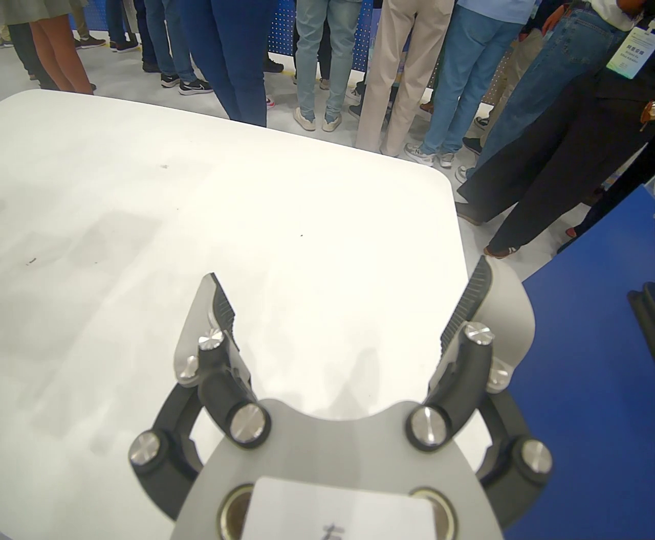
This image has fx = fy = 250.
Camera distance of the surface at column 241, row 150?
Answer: Approx. 0.43m
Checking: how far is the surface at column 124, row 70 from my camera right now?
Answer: Approx. 2.09m
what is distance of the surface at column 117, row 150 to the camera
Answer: Approx. 0.38m
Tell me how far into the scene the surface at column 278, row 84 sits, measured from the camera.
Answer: Approx. 2.31m
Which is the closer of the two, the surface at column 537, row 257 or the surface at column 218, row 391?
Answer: The surface at column 218, row 391
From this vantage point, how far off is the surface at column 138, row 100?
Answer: Approx. 1.78m
